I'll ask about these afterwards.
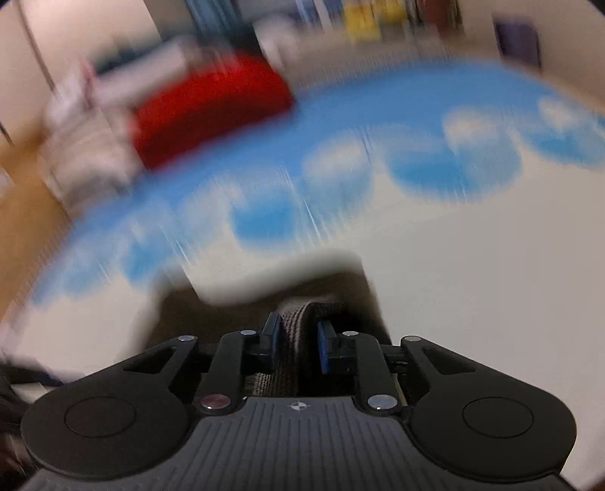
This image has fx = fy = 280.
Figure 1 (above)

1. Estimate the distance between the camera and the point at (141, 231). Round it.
27 in
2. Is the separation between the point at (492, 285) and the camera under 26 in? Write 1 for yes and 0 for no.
1
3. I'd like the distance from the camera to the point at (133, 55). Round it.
33 in
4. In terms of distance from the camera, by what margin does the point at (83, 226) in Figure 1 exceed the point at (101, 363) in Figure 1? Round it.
24 in
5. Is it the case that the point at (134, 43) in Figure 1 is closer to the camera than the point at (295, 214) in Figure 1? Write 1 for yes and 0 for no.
0
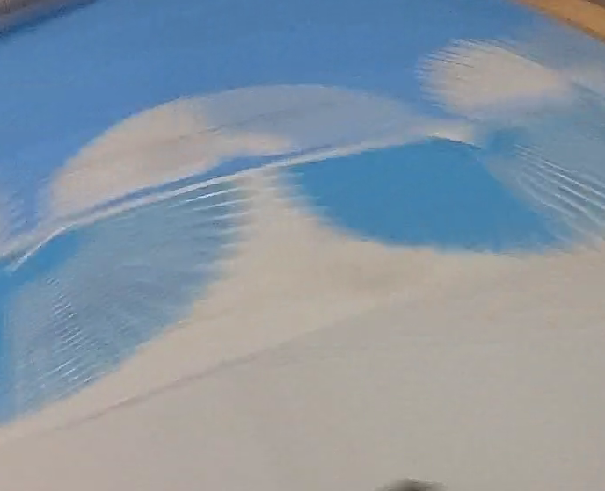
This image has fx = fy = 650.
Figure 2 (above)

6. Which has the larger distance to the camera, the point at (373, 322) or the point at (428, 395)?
The point at (373, 322)
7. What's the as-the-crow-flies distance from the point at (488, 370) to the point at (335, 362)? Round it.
3 in
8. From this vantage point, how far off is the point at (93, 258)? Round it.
18 in
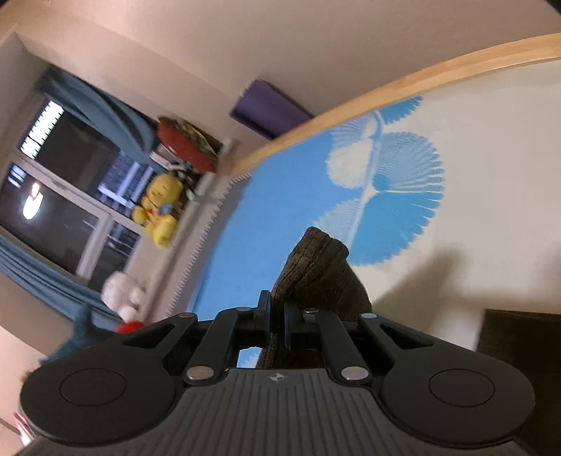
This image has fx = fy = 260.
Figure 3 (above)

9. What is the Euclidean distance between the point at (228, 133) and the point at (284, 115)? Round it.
14 in
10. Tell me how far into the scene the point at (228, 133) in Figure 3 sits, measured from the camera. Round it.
52 in
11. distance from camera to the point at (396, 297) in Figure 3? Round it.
12 in
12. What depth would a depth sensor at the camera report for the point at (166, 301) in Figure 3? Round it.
49 in
